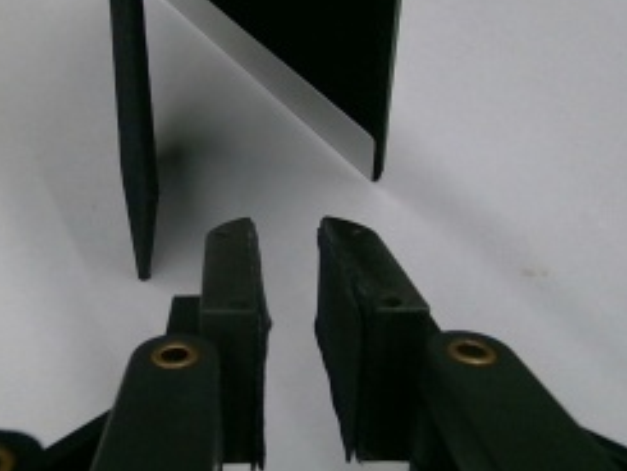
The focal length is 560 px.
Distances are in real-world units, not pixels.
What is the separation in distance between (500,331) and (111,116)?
0.508 ft

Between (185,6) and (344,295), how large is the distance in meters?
0.19

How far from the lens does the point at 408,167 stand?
0.683ft

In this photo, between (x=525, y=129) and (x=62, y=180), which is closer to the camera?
(x=62, y=180)

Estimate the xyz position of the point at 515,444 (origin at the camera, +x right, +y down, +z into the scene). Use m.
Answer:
(0.020, 0.021, 0.058)

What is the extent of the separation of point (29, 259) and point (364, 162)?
119mm

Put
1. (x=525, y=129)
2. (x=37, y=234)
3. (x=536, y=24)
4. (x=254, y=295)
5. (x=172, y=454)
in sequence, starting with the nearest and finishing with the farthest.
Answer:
(x=172, y=454) → (x=254, y=295) → (x=37, y=234) → (x=525, y=129) → (x=536, y=24)

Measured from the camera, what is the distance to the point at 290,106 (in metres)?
0.21

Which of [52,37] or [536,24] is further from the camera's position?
[536,24]

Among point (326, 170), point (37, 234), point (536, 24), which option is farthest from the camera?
point (536, 24)

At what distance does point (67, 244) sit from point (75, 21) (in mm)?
111

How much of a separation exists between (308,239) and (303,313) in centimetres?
2.7

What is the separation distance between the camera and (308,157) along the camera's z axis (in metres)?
0.20

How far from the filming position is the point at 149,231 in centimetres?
16.2

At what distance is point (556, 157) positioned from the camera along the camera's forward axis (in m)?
0.22

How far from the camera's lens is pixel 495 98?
0.757 feet

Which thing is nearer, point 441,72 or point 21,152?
point 21,152

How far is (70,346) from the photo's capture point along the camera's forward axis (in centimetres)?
15.8

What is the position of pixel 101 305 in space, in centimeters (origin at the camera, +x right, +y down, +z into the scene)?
(-6.6, 2.2, 16.6)

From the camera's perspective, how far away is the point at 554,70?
0.24m

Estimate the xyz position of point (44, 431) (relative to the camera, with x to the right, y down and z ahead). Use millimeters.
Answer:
(-74, 54, 145)

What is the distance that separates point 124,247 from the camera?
6.96 inches

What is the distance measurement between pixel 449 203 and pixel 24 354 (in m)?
0.15
